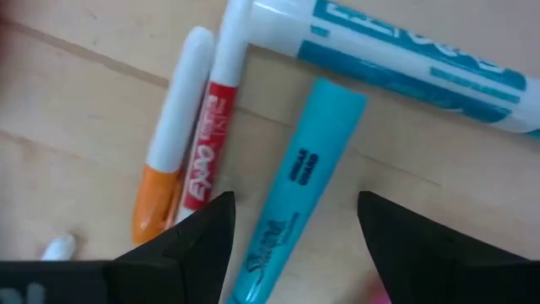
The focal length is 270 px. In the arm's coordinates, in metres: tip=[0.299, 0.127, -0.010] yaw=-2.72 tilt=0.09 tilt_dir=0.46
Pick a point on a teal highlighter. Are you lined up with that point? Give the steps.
Teal highlighter: at (290, 201)
Where the gripper would land: (297, 200)
Gap right in the image ≈ -0.003 m
Gap up in the image ≈ 0.009 m
Image right, in the arm's axes = (cos(yaw), sin(yaw)) = (cos(-2.72), sin(-2.72)) = (-0.912, -0.409)
Image up, in the arm's axes = (-sin(yaw), cos(yaw)) = (0.409, -0.912)
Move = gap right × image right + gap up × image up = -0.003 × (-0.912, -0.409) + 0.009 × (0.409, -0.912) = (0.006, -0.007) m
Goal = tip + move = (0.299, 0.127) + (0.006, -0.007) = (0.305, 0.120) m
Length of the move = √(0.006² + (-0.007)²) = 0.009 m
Lined up (within 0.02 m)? 0.009 < 0.02, so yes
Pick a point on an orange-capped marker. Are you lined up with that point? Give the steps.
Orange-capped marker: at (169, 144)
Where the gripper would land: (297, 200)
Gap right in the image ≈ -0.046 m
Gap up in the image ≈ 0.025 m
Image right, in the arm's axes = (cos(yaw), sin(yaw)) = (cos(-2.72), sin(-2.72)) = (-0.912, -0.409)
Image up, in the arm's axes = (-sin(yaw), cos(yaw)) = (0.409, -0.912)
Move = gap right × image right + gap up × image up = -0.046 × (-0.912, -0.409) + 0.025 × (0.409, -0.912) = (0.052, -0.004) m
Goal = tip + move = (0.299, 0.127) + (0.052, -0.004) = (0.351, 0.123) m
Length of the move = √(0.052² + (-0.004)²) = 0.052 m
Lined up (within 0.02 m)? 0.052 ≥ 0.02, so no
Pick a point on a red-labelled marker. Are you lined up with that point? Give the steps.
Red-labelled marker: at (211, 127)
Where the gripper would land: (297, 200)
Gap right in the image ≈ -0.031 m
Gap up in the image ≈ 0.031 m
Image right, in the arm's axes = (cos(yaw), sin(yaw)) = (cos(-2.72), sin(-2.72)) = (-0.912, -0.409)
Image up, in the arm's axes = (-sin(yaw), cos(yaw)) = (0.409, -0.912)
Move = gap right × image right + gap up × image up = -0.031 × (-0.912, -0.409) + 0.031 × (0.409, -0.912) = (0.041, -0.016) m
Goal = tip + move = (0.299, 0.127) + (0.041, -0.016) = (0.340, 0.111) m
Length of the move = √(0.041² + (-0.016)²) = 0.044 m
Lined up (within 0.02 m)? 0.044 ≥ 0.02, so no
